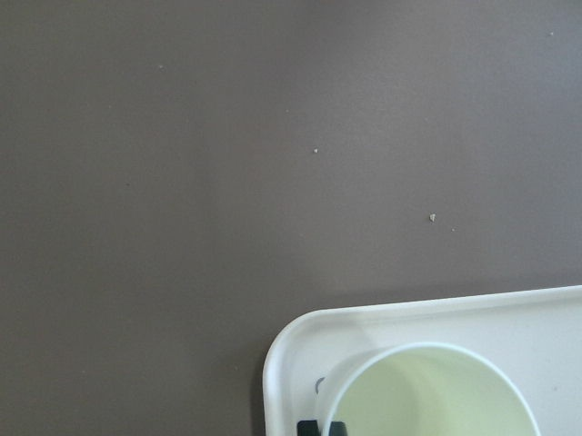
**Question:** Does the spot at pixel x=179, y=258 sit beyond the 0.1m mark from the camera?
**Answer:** Yes.

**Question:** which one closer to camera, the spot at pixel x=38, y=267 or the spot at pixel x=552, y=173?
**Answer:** spot at pixel x=38, y=267

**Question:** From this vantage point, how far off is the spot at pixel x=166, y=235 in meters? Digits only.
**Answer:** 0.23

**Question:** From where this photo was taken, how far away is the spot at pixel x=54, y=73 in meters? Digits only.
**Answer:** 0.24

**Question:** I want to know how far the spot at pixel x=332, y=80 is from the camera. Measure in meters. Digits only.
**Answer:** 0.27

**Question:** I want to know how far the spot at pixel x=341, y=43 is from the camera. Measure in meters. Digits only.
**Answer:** 0.28

